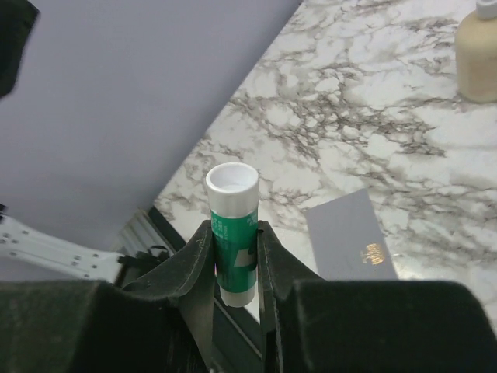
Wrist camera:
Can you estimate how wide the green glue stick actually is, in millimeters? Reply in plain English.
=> It's about 17 millimetres across.
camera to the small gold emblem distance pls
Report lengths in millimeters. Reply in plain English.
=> Around 445 millimetres.
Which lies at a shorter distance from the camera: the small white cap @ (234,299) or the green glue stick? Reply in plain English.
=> The nearer one is the green glue stick.
